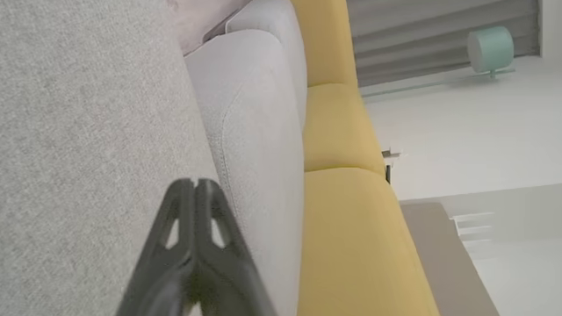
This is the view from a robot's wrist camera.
How far does the yellow sofa @ 367,281 lie from the point of view of this shot?
Roughly 116.0 cm.
Depth reading at the spot at pixel 355,48?
Depth: 366.3 cm.
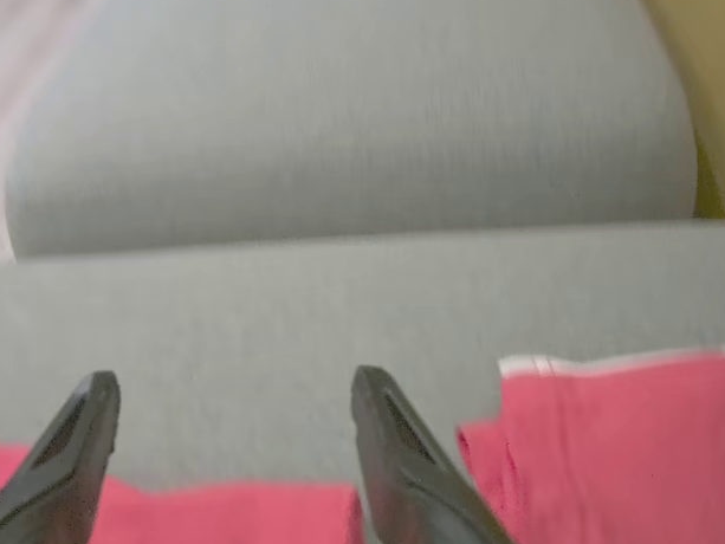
How far does the spot at pixel 142,46 lie from the point of view of this shot?
Roughly 53.1 cm.
Depth reading at the spot at pixel 525,257?
Depth: 32.5 cm.
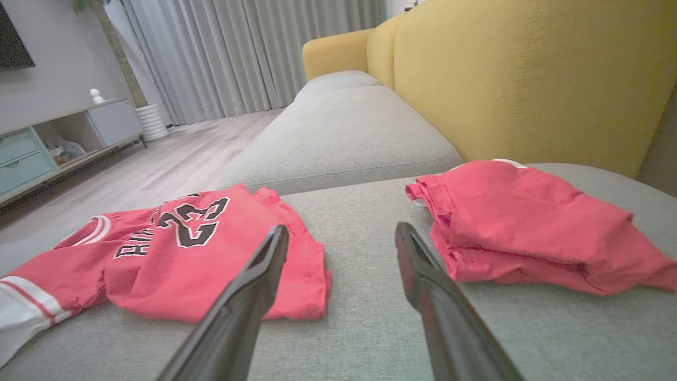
How far does the spot at pixel 402,46 lie from the point of view of this shot?
Roughly 121.9 cm.
Depth reading at the jersey @ 171,253?
Depth: 26.6 cm.
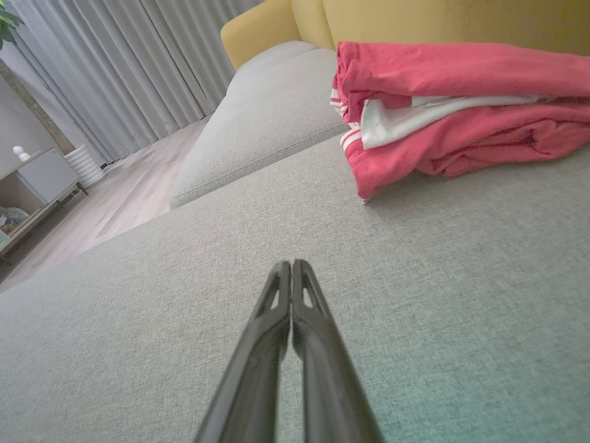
How far does the garment @ 484,104 lie from the point of view of this shot?
Roughly 20.8 cm.
Depth reading at the spot at pixel 82,76?
Depth: 321.3 cm.
